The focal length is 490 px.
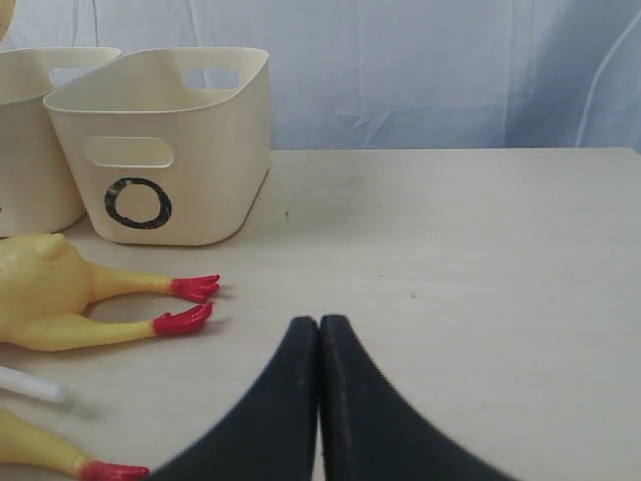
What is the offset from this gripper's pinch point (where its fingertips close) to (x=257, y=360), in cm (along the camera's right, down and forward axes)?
(-4.4, 7.1, 24.3)

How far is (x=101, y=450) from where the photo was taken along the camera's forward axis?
1.001 ft

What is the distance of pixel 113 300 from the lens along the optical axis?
16.83 inches

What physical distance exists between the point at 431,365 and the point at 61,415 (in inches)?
9.94

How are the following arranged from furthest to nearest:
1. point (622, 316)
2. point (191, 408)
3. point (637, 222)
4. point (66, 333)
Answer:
point (637, 222), point (622, 316), point (66, 333), point (191, 408)

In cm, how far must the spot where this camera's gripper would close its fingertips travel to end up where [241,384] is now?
24.5

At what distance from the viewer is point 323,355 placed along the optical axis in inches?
3.76

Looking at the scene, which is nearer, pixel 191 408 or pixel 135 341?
pixel 191 408

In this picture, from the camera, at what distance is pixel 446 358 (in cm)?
35.9

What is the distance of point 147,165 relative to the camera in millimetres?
451

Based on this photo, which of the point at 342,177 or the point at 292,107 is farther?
the point at 292,107

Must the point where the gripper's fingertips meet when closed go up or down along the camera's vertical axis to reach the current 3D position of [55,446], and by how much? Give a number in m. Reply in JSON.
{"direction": "down", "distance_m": 0.100}

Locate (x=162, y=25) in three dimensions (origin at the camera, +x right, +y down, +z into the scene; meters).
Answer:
(-0.234, -0.291, 0.746)

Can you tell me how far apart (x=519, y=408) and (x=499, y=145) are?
53.8cm

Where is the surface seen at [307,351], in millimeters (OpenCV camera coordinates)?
(-2, 26, 97)

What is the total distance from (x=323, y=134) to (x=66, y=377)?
54.4cm

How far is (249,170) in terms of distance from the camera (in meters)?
0.534

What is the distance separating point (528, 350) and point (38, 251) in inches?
14.36

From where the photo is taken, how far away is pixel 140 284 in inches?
16.78

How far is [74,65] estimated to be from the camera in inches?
25.54

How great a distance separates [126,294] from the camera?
43.3 centimetres

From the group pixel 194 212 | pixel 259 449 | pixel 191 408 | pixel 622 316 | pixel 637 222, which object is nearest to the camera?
pixel 259 449

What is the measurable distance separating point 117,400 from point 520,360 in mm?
282

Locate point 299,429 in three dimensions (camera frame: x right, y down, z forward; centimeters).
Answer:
(-0.3, 3.0, 7.1)

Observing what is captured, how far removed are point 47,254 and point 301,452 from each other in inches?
14.10

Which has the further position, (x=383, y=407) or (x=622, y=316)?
(x=622, y=316)

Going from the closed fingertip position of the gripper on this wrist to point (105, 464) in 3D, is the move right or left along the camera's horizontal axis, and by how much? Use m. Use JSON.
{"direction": "left", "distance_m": 0.121}
